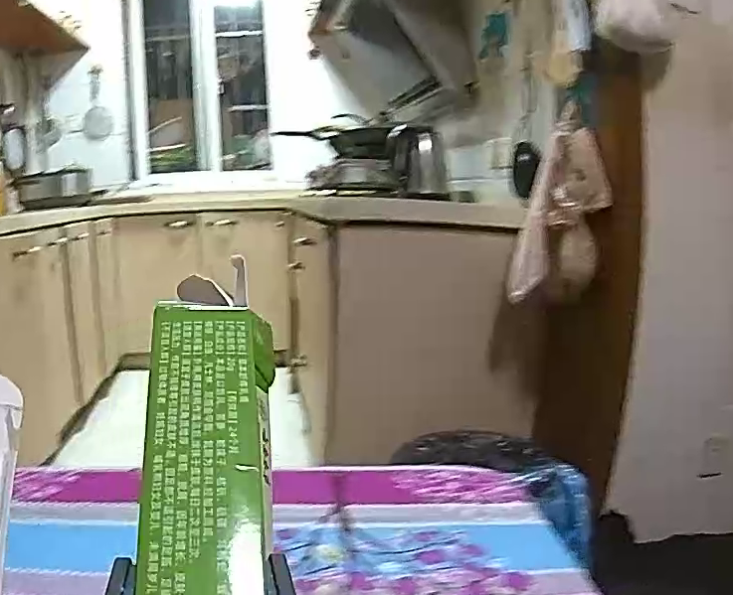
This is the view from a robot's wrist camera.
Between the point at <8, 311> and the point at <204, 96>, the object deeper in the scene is the point at <204, 96>.
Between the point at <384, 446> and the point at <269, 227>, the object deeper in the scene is the point at <269, 227>.
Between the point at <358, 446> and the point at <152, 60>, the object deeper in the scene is the point at <152, 60>.
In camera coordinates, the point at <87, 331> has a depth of 2.09 m.
